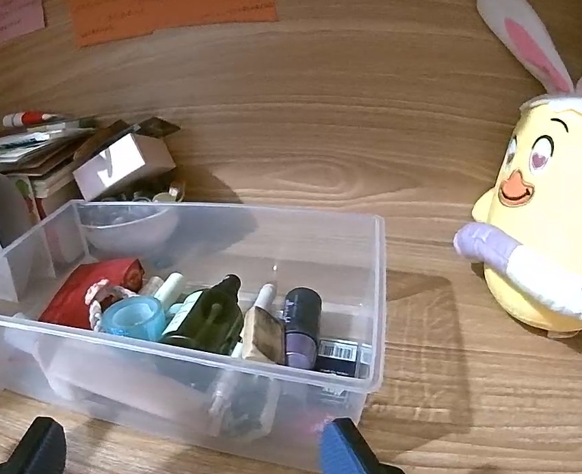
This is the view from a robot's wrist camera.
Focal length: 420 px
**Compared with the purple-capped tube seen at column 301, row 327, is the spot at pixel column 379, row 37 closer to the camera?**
No

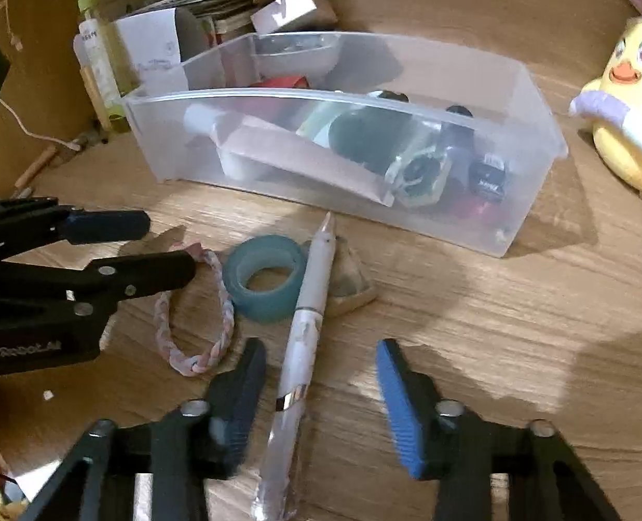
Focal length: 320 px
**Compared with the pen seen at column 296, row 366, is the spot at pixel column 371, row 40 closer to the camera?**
No

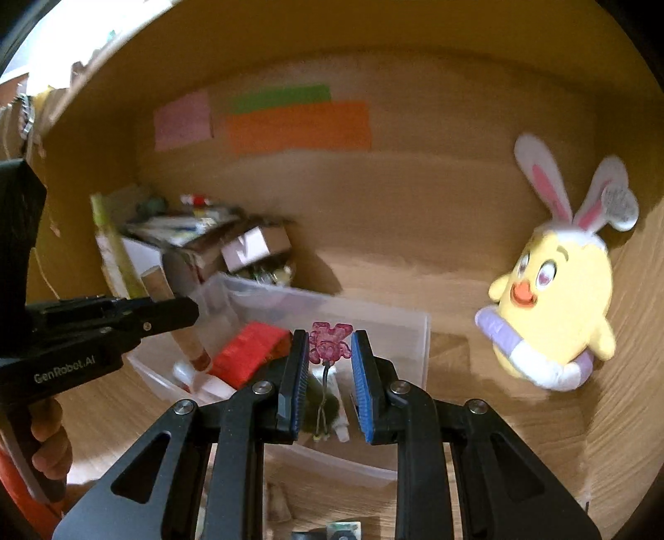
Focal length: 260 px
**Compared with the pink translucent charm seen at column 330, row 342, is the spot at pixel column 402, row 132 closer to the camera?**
No

